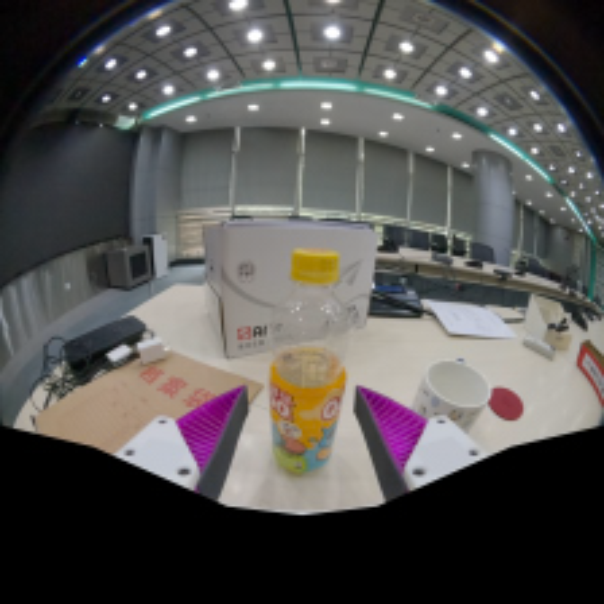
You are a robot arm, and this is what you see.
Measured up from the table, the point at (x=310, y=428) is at 8.5 centimetres.
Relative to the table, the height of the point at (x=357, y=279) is 12.1 centimetres.
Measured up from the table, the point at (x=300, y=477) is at 0.0 centimetres.
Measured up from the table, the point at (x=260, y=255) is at 17.6 centimetres.
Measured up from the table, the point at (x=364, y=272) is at 13.5 centimetres.
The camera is 23.1 centimetres above the table.
